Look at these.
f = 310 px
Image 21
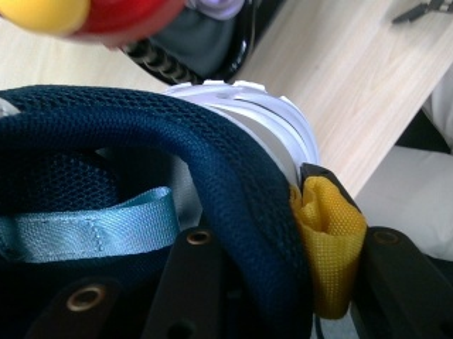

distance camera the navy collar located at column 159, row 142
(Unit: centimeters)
8.2 cm
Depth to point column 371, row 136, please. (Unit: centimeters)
42.0 cm
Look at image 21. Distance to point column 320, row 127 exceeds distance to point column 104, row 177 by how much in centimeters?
34.0 cm
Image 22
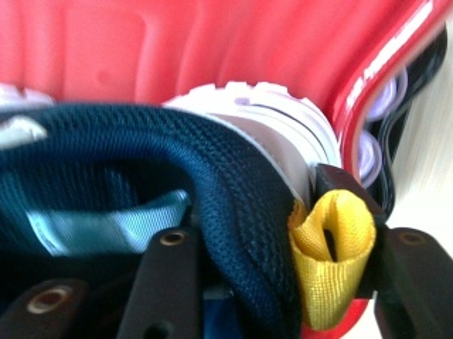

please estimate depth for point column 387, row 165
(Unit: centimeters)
31.7 cm
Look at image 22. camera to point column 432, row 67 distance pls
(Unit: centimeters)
28.9 cm
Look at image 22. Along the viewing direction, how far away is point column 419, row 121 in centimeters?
38.7 cm
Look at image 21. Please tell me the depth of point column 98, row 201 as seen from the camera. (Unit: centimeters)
9.0 cm
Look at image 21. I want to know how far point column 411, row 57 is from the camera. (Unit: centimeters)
39.9 cm
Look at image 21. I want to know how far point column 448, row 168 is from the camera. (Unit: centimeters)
50.9 cm
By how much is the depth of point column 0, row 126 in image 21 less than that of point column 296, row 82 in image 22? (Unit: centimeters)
8.0 cm
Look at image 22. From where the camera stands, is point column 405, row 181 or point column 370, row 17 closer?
point column 370, row 17
